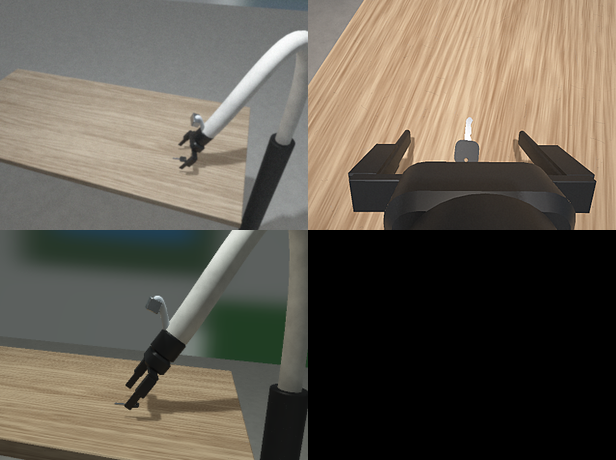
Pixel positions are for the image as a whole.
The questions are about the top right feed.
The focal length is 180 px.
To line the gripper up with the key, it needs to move 4 millimetres right.
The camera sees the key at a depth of 188 millimetres.
